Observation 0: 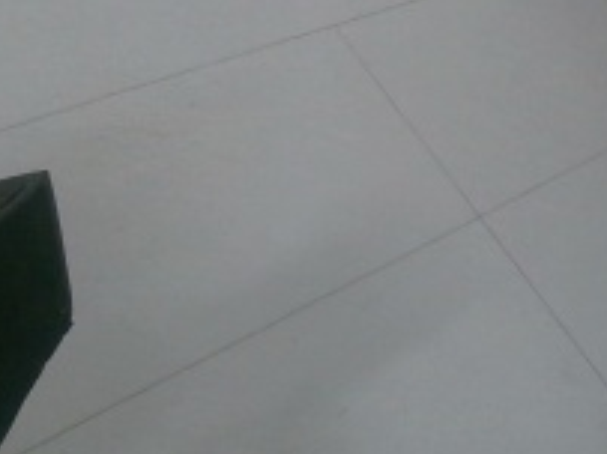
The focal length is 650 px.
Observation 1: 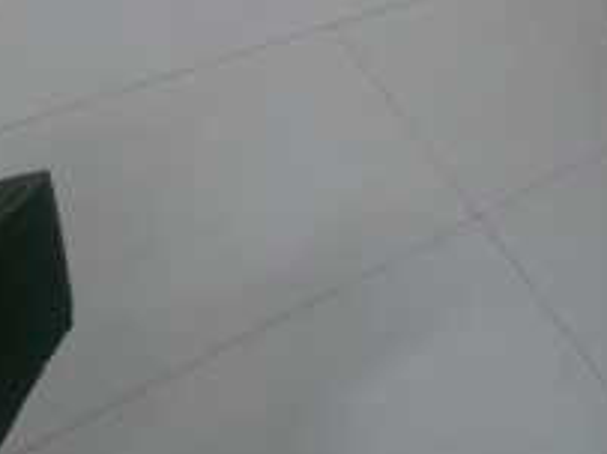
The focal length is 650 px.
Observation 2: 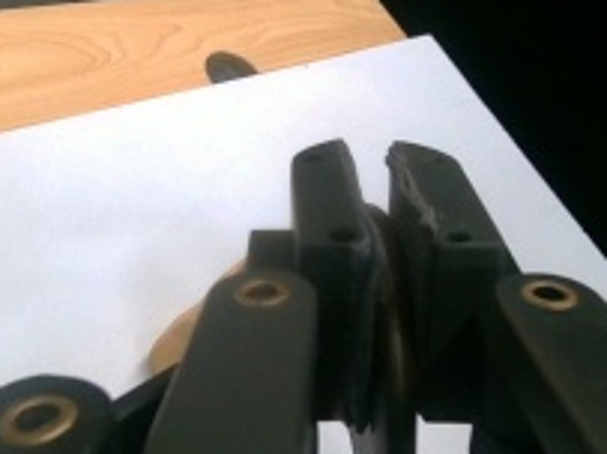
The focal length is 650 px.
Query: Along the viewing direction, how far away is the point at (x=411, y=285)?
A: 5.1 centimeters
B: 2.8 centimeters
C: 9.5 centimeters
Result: C
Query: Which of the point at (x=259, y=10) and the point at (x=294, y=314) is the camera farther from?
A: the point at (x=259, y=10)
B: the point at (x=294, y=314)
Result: A
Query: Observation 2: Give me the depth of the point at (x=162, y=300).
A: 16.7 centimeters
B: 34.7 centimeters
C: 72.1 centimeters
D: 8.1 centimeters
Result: B
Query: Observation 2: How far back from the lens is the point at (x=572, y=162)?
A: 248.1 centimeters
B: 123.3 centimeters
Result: B
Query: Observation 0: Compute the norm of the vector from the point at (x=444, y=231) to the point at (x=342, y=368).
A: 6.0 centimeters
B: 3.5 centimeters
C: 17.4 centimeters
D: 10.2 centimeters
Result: A
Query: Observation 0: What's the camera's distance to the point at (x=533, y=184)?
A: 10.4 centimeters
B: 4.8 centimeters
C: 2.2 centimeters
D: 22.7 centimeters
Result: D
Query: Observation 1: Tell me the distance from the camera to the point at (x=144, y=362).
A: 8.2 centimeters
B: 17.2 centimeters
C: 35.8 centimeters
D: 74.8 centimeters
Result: B
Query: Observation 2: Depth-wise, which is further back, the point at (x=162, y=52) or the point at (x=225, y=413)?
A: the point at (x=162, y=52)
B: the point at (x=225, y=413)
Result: A
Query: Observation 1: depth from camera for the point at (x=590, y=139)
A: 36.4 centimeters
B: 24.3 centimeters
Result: B
